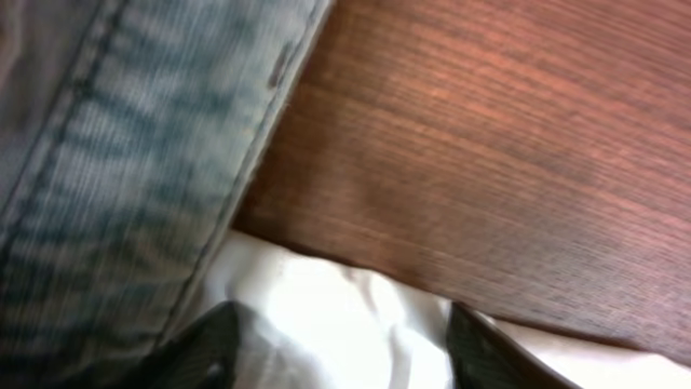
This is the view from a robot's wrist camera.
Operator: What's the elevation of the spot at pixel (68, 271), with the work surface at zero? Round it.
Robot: ~3 cm
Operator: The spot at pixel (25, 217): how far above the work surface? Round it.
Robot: ~3 cm
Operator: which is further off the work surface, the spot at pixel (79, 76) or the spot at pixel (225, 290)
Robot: the spot at pixel (79, 76)
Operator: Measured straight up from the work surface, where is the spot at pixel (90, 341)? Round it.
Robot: ~2 cm
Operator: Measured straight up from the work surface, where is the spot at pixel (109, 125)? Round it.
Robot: ~3 cm
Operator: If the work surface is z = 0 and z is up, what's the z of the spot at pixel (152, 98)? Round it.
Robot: ~3 cm
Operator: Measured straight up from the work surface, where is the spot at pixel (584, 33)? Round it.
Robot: ~0 cm
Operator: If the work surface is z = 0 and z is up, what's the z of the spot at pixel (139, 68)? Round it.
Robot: ~3 cm
